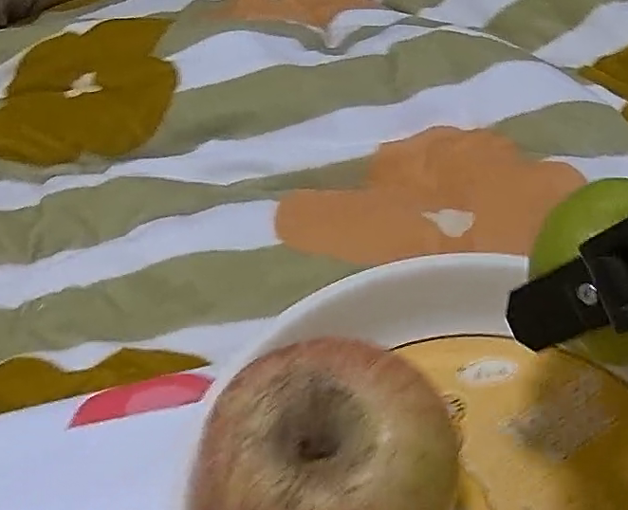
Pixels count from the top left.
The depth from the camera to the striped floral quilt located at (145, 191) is 26.6 inches.
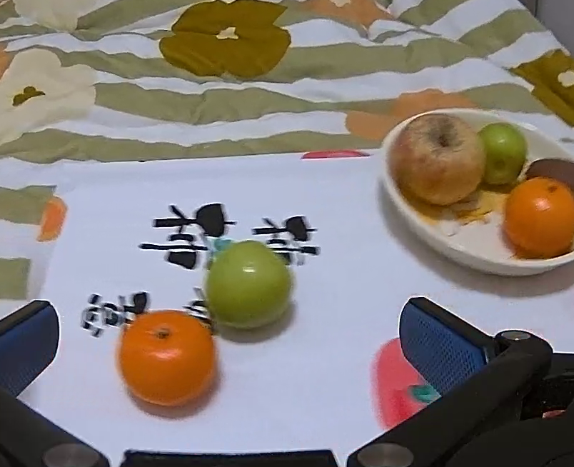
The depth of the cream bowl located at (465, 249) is 13.9 inches.
